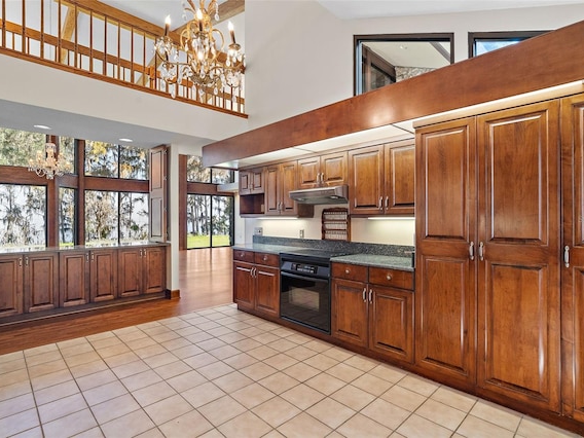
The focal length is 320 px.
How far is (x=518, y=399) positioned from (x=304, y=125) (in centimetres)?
296

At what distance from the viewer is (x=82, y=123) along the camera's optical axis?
13.7 feet

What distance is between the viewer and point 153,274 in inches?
213

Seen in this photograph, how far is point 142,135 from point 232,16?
3.45m

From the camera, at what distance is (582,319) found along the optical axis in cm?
196

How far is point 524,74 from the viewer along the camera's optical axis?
2035mm

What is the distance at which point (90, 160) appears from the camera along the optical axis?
9914 mm

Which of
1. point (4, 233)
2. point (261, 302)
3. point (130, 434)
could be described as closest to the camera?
point (130, 434)

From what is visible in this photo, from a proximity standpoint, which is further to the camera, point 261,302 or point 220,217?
point 220,217

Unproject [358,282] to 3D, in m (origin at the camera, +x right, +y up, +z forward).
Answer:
(0.65, -0.62, 3.13)

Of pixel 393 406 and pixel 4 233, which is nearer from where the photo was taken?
pixel 393 406

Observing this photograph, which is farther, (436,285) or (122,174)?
(122,174)

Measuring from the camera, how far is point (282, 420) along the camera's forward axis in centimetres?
214

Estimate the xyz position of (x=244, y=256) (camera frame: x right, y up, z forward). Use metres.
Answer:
(-0.68, -0.53, 4.50)

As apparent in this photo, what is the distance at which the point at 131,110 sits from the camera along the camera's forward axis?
13.8 feet

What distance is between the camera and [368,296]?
304 cm

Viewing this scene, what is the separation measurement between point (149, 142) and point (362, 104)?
12.6 ft

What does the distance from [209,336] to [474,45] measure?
4.25 metres

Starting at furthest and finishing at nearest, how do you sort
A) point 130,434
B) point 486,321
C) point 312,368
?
point 312,368
point 486,321
point 130,434

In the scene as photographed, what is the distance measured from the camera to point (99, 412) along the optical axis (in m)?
2.20

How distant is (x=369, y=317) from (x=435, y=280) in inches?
29.5

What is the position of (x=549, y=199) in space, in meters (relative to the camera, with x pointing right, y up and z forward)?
(1.64, 0.12, 2.06)

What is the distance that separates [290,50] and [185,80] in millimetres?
2041
